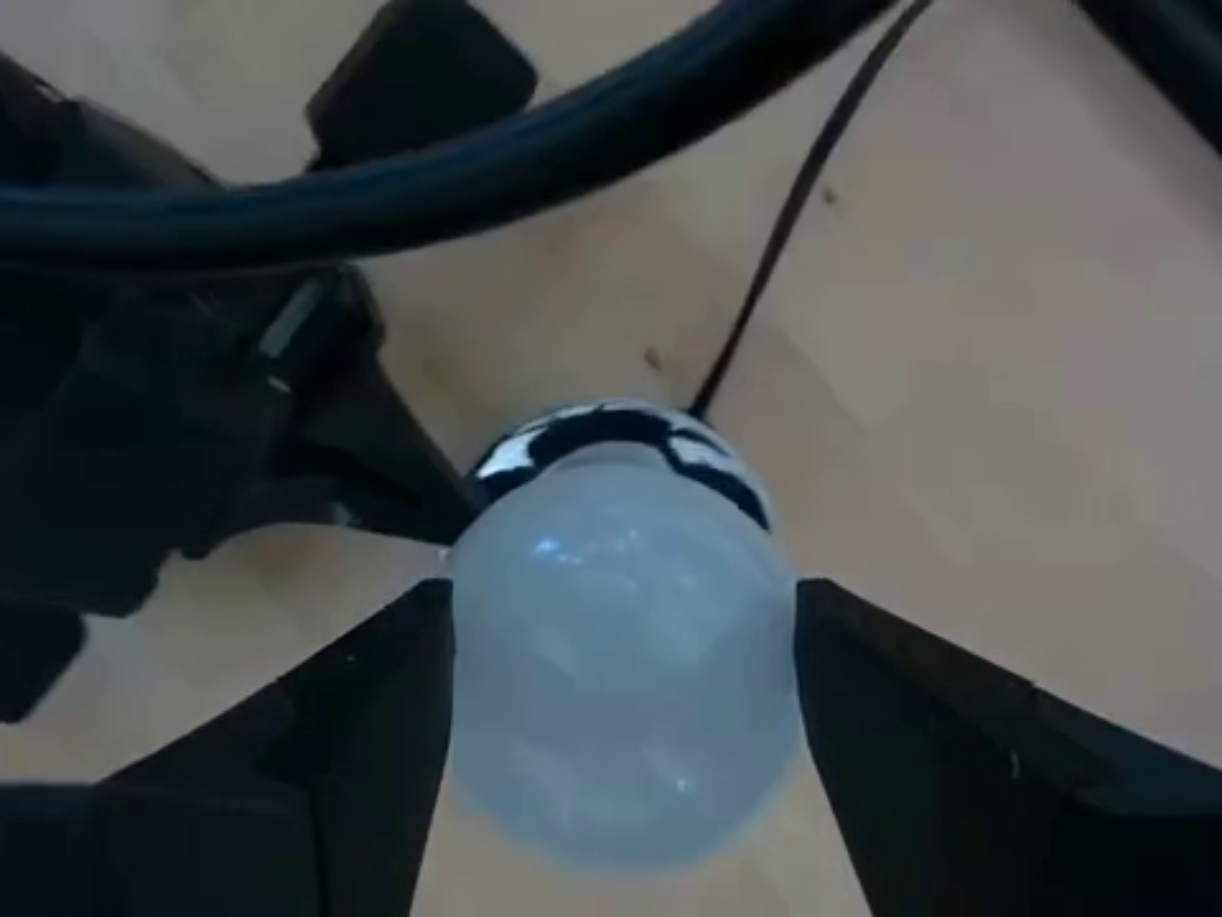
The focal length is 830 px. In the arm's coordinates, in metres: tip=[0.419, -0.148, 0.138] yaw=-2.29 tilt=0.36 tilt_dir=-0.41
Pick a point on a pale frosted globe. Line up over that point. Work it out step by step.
Pale frosted globe: pixel (627, 711)
Where the gripper would land: (622, 601)
Offset right in the image ≈ 0.001 m
Offset up in the image ≈ -0.015 m
Image right, in the arm's axes = (cos(yaw), sin(yaw)) = (cos(-2.29), sin(-2.29)) = (-0.659, -0.752)
Image up, in the arm's axes = (-sin(yaw), cos(yaw)) = (0.752, -0.659)
Move = offset right · image right + offset up · image up = 0.001 · (-0.659, -0.752) + (-0.015) · (0.752, -0.659) = (-0.012, 0.009) m
Goal = tip + move = (0.419, -0.148) + (-0.012, 0.009) = (0.407, -0.139) m
Length of the move = √((-0.012)² + 0.009²) = 0.015 m
Lined up already (within 0.02 m)? 0.015 < 0.02, so yes
